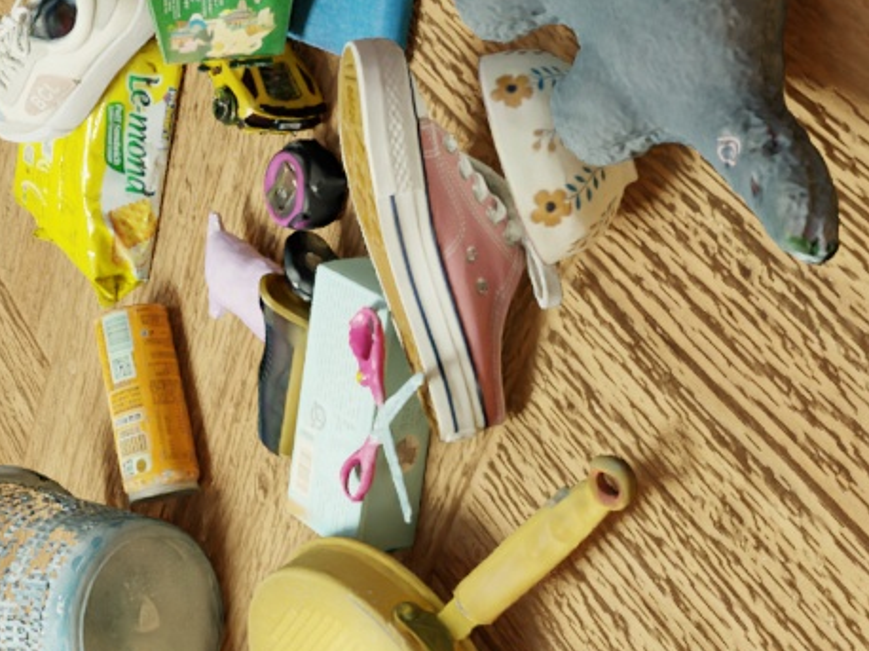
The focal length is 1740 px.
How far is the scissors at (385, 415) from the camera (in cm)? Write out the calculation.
Edge pixels: (370, 306), (362, 501)
Actual span across the line of sight ≈ 11.3 cm
Apparent span = sqrt((370 - 362)^2 + (501 - 306)^2) = 195 px
Distance = focal length * actual span / apparent span = 1740 * 11.3 / 195 = 100.8 cm
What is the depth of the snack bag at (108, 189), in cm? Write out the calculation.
Edge pixels: (18, 205), (184, 71)
Actual span across the line of sight ≈ 16.9 cm
Apparent span = sqrt((184 - 18)^2 + (205 - 71)^2) = 213 px
Distance = focal length * actual span / apparent span = 1740 * 16.9 / 213 = 138.1 cm
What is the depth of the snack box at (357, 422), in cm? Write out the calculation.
Edge pixels: (367, 257), (329, 537)
Actual span across the line of sight ≈ 17.5 cm
Apparent span = sqrt((367 - 329)^2 + (537 - 257)^2) = 283 px
Distance = focal length * actual span / apparent span = 1740 * 17.5 / 283 = 107.6 cm
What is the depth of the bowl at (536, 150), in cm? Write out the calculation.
Edge pixels: (487, 53), (572, 255)
Actual span across the line of sight ≈ 11.3 cm
Apparent span = sqrt((572 - 487)^2 + (255 - 53)^2) = 219 px
Distance = focal length * actual span / apparent span = 1740 * 11.3 / 219 = 89.8 cm
